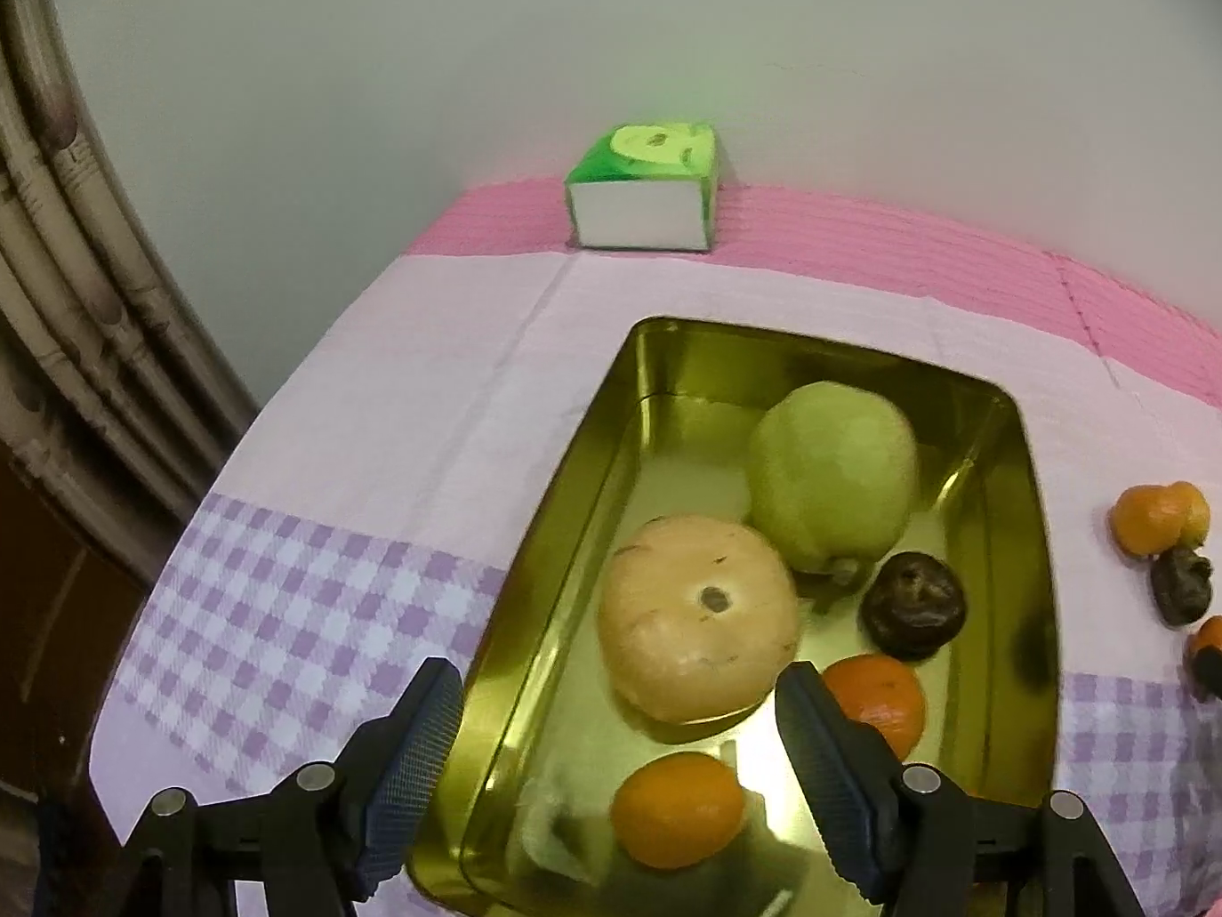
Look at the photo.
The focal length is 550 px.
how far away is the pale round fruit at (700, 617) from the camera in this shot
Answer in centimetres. 15.2
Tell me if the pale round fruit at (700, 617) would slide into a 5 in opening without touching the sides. yep
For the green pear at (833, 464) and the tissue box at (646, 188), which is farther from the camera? tissue box
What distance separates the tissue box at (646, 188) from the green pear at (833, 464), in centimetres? 25.2
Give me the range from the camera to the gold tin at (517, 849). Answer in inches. 6.3
